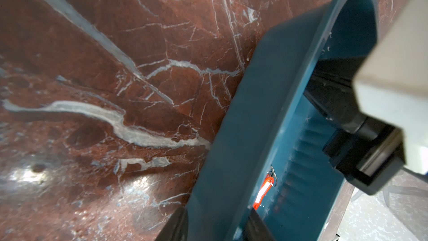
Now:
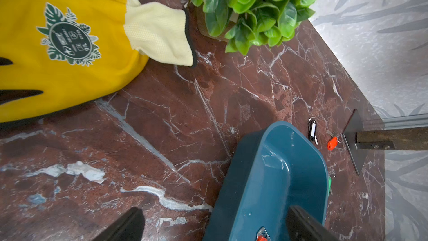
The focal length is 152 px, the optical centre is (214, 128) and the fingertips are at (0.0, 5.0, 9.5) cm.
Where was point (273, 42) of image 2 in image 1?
out of view
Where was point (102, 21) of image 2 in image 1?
out of view
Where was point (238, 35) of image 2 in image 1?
out of view
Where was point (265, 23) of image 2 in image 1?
out of view
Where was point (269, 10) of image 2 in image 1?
out of view
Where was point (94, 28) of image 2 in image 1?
out of view
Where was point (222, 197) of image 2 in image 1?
[229, 126]
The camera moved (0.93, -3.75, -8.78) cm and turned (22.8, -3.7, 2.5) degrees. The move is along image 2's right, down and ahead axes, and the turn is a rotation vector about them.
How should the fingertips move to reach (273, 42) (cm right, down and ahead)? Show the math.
In image 1: out of view, so can't triangulate
Depth ~ 16.2 cm
Right of the camera ~ 6.3 cm
Down from the camera ~ -8.7 cm
From the fingertips = (right, down, depth) - fingertips = (6.3, -8.7, 16.2) - (0.0, 5.0, 9.5) = (6.3, -13.7, 6.7) cm
Would closing now pinch that exact spot? no
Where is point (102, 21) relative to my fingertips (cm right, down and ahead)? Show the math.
In image 1: out of view, so can't triangulate
Depth ~ 14.5 cm
Right of the camera ~ -10.7 cm
Down from the camera ~ -9.7 cm
From the fingertips = (right, down, depth) - fingertips = (-10.7, -9.7, 14.5) - (0.0, 5.0, 9.5) = (-10.7, -14.7, 5.0) cm
Would closing now pinch that exact spot? no
